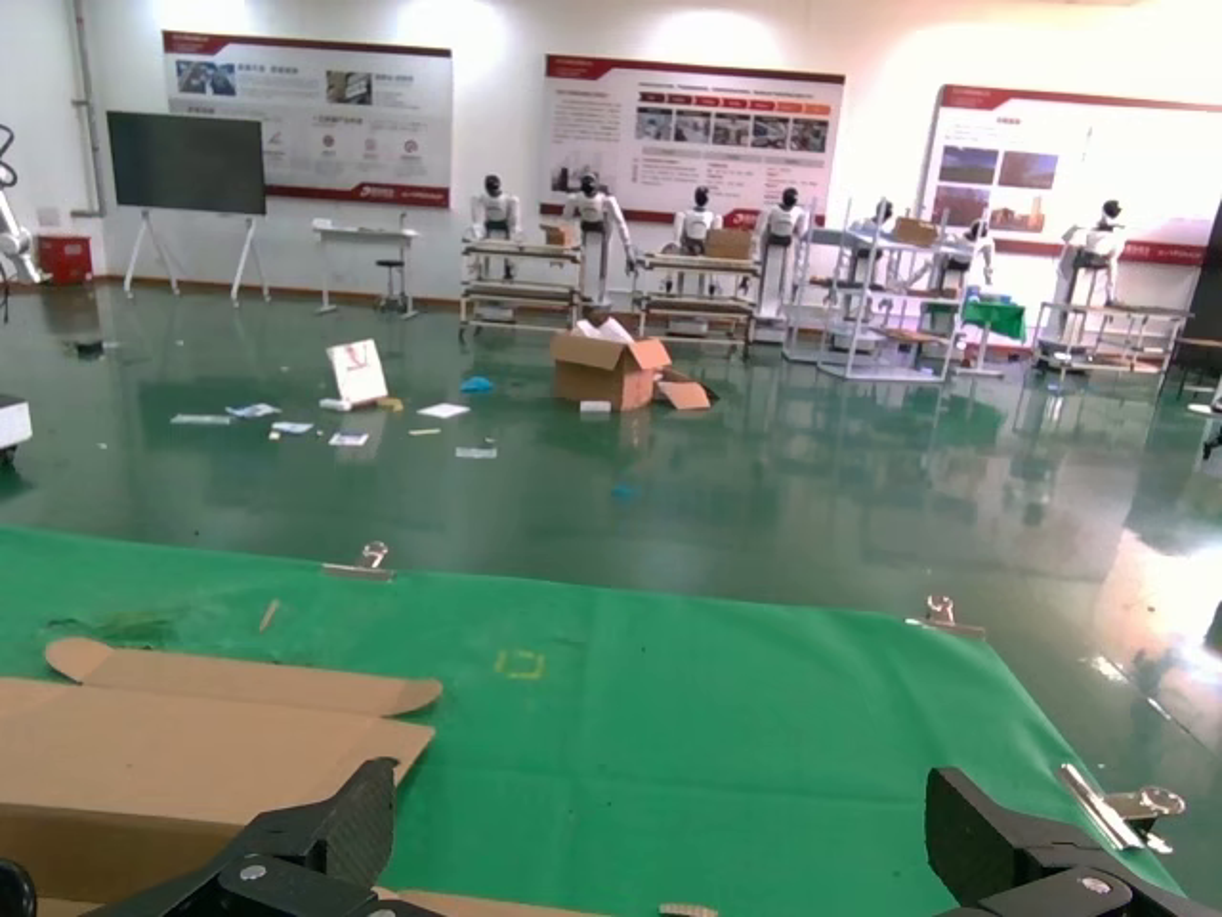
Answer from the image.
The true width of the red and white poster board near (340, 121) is 50.4 inches.
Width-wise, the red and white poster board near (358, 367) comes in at 9.9 inches.
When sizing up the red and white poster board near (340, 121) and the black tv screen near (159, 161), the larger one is the red and white poster board.
